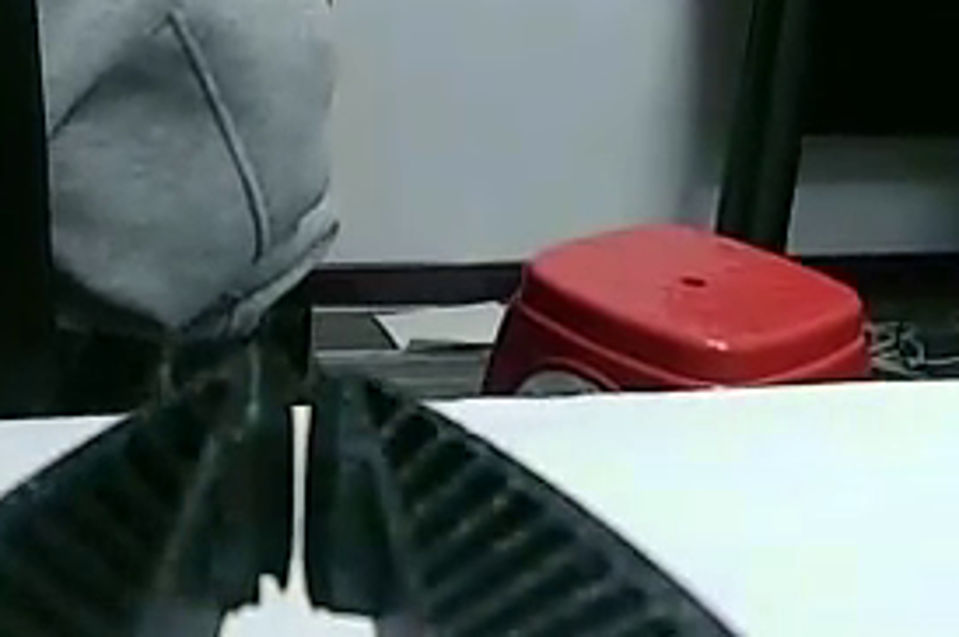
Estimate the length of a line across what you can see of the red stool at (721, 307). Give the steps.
Physical span ≈ 23.4 cm
Opposite edges: (510, 313), (860, 304)
Span in pixels = sqrt((860 - 510)^2 + (313 - 304)^2) = 350 px
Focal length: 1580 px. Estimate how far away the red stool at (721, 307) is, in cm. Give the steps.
Distance from the camera = focal length * physical span / span in pixels = 1580 * 23.4 / 350 = 105.6 cm
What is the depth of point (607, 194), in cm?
162.8
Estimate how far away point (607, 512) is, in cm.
40.9
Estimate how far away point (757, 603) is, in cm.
37.8
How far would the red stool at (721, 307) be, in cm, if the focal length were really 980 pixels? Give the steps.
Distance from the camera = focal length * physical span / span in pixels = 980 * 23.4 / 350 = 65.5 cm
